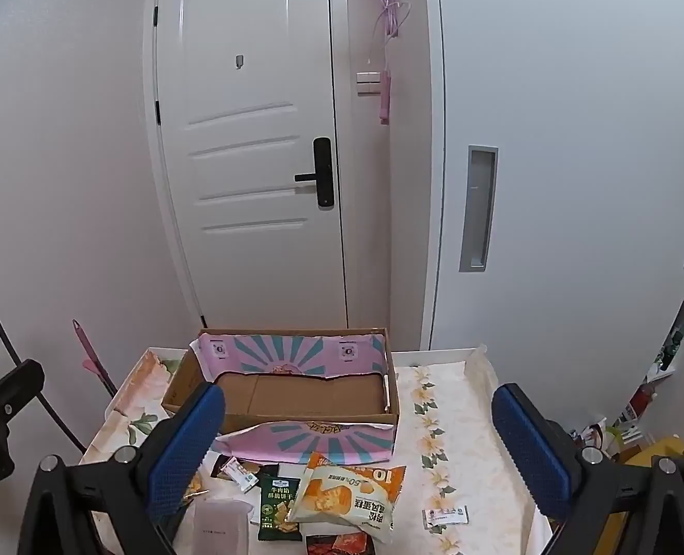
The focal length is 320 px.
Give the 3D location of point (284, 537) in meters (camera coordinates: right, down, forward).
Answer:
(-0.072, 0.301, 0.273)

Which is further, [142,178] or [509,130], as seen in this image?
[142,178]

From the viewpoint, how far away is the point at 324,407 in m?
0.47

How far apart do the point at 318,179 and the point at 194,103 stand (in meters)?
0.63

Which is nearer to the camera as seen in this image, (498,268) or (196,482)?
(196,482)

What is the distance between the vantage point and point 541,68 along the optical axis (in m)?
0.32

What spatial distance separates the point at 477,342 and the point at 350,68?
1022 mm

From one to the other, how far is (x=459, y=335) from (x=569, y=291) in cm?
24.0

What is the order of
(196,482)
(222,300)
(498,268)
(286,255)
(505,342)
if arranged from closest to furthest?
(196,482) → (498,268) → (505,342) → (286,255) → (222,300)

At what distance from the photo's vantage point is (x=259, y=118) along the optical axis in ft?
3.58

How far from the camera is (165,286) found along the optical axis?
1307mm

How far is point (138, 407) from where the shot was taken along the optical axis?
1.524 ft

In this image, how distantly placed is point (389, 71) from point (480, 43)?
1.206 feet

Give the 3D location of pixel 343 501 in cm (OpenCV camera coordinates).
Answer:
(-0.2, 24.6, 28.7)

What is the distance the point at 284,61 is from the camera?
0.98 m

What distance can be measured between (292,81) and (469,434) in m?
1.21

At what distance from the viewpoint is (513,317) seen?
52.1 centimetres

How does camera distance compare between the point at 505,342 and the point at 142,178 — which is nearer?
the point at 505,342

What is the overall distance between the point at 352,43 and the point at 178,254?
1172 millimetres

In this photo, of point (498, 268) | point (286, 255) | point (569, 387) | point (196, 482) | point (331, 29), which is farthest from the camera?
point (286, 255)

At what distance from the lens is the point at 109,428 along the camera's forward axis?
39.7cm

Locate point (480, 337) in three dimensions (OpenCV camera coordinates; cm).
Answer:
(25.7, 10.9, 54.2)

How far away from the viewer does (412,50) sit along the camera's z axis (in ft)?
1.40
